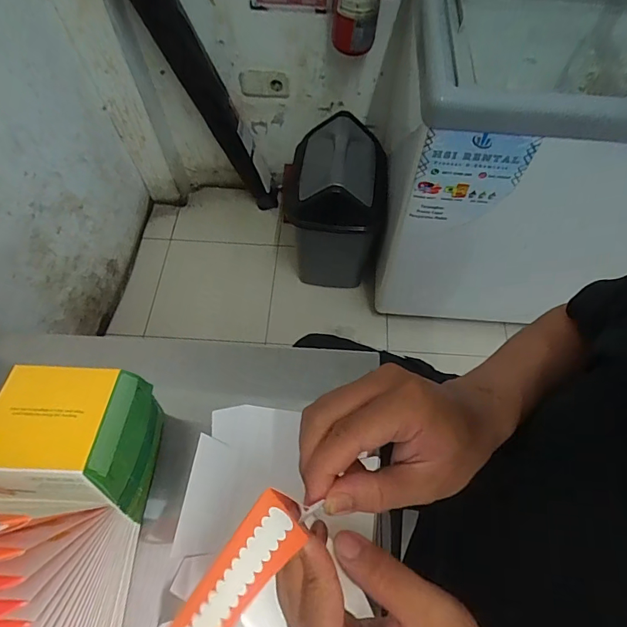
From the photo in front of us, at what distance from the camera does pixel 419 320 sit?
1.434 m

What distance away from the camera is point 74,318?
122.9 cm

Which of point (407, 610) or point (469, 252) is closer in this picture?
point (407, 610)

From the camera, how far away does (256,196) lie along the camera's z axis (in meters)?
1.674

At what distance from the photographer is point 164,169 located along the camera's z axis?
5.012 feet

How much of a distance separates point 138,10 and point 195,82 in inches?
8.10

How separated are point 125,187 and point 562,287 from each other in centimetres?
138.6

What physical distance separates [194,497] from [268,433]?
0.090 m

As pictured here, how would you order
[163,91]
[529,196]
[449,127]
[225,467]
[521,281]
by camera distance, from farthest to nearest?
[163,91], [521,281], [529,196], [449,127], [225,467]

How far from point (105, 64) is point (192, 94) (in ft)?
0.725

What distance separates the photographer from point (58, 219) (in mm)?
1135

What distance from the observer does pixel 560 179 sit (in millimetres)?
864

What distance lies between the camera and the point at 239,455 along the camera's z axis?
425mm

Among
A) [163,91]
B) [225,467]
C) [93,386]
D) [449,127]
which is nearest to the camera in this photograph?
[93,386]

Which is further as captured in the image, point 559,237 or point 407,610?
point 559,237

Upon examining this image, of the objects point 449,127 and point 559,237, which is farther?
point 559,237

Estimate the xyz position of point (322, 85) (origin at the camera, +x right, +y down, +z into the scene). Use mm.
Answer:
(27, -678, 1275)

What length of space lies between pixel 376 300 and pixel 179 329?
674 millimetres

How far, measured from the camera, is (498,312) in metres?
1.292

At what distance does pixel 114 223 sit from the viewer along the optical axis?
135.9 centimetres

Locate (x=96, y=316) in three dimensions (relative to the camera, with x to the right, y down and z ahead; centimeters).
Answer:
(-68.5, 0.9, 136.7)

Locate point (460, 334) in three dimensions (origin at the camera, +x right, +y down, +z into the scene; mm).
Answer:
(491, 72, 1403)

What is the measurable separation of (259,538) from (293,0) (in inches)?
47.07
